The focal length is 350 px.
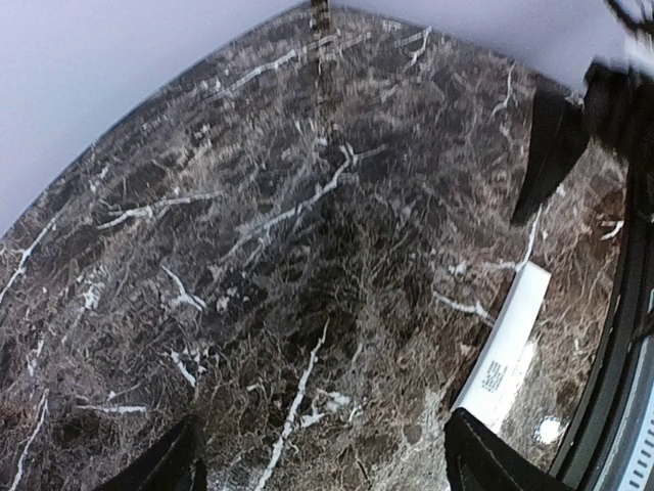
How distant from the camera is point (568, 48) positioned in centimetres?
46.2

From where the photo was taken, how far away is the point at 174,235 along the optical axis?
35.5 cm

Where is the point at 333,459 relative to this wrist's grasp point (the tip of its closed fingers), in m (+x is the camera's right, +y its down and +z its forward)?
(0.009, 0.112, 0.147)

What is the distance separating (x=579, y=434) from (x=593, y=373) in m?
0.059

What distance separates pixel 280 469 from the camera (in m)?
0.237

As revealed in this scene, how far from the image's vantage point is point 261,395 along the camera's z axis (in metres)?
0.269

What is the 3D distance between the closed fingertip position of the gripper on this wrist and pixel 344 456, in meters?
0.184

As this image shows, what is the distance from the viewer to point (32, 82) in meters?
0.344

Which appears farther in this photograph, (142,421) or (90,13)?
(90,13)

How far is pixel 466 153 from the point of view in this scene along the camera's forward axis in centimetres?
38.5

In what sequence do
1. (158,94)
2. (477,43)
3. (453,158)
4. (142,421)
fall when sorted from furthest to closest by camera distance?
1. (477,43)
2. (158,94)
3. (453,158)
4. (142,421)

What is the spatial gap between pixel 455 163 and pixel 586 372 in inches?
10.56

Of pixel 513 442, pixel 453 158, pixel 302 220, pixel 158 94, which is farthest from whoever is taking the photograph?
pixel 158 94

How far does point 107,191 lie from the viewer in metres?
0.401

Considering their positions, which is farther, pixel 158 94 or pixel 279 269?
pixel 158 94

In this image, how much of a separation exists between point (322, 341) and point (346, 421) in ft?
0.235

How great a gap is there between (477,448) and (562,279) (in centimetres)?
30.9

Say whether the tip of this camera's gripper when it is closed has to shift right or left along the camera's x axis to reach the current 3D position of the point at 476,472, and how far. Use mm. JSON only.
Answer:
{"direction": "right", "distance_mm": 38}

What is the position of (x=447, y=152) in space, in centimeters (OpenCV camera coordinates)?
(15.3, -11.1, 38.8)

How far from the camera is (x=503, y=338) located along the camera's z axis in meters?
0.251

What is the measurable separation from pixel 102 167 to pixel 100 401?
1.054 feet

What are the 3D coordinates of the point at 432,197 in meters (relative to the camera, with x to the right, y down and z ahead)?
(0.121, -0.052, 0.356)

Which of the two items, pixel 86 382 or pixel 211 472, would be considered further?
pixel 86 382

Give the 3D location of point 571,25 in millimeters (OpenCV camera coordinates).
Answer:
(454, -397, 424)

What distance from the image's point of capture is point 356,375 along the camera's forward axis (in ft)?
0.894

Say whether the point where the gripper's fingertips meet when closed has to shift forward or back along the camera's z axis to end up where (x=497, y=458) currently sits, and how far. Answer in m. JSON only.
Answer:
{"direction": "back", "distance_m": 0.031}
